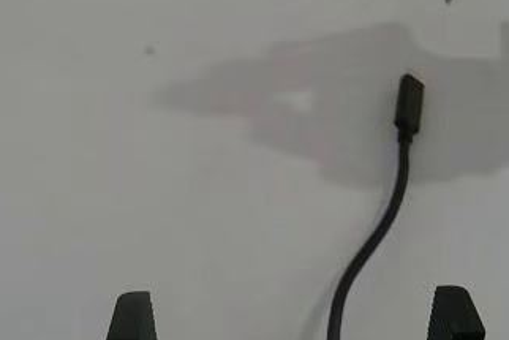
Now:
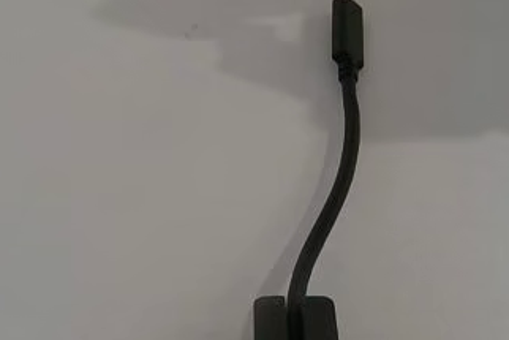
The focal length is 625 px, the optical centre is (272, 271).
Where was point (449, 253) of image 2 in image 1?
[433, 278]
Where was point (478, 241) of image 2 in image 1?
[456, 266]
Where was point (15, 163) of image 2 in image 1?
[88, 225]
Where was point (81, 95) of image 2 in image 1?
[137, 169]
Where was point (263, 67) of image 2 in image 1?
[280, 138]
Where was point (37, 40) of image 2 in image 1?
[100, 127]
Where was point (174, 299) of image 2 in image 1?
[218, 325]
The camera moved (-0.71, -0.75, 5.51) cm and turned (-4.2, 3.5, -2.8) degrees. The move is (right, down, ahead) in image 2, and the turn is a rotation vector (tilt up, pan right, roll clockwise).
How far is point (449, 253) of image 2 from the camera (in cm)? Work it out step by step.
Same point in image 1: (433, 278)
Lens distortion: small
Without the rotation = (433, 278) rotated by (4.2, -3.5, 2.8) degrees = (394, 239)
Disparity in x = 394 - 449 = -55 px
Pixels from centre = 394 - 272 = 122 px
Depth = (focal length * move right - pixels from centre * move ahead) / disparity = (625 * (-0.71) - 122 * 5.51) / (-55) = (-443.75 - 672.22) / (-55) = -1115.97 / (-55) = 20.3 cm
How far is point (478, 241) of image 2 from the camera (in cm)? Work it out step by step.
Same point in image 1: (456, 266)
Lens distortion: small
Without the rotation = (456, 266) rotated by (4.2, -3.5, 2.8) degrees = (417, 228)
Disparity in x = 417 - 478 = -61 px
Pixels from centre = 417 - 272 = 145 px
Depth = (focal length * move right - pixels from centre * move ahead) / disparity = (625 * (-0.71) - 145 * 5.51) / (-61) = (-443.75 - 798.95) / (-61) = -1242.7 / (-61) = 20.4 cm
